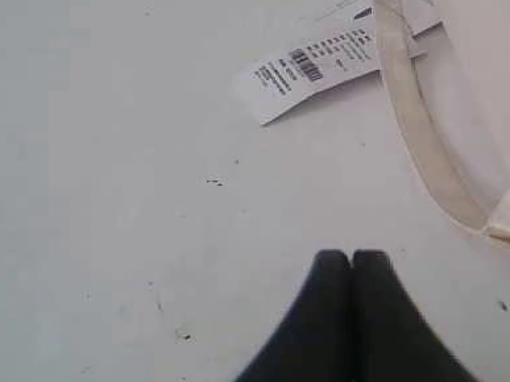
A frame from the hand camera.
Q1. The cream webbing strap at (415, 115): left or right of the hand? Reply in plain English.
A1. It's right for the cream webbing strap at (415, 115).

Q2. the depth at the cream webbing strap at (415, 115)? Reply in plain English.
A2. The depth is 33 cm.

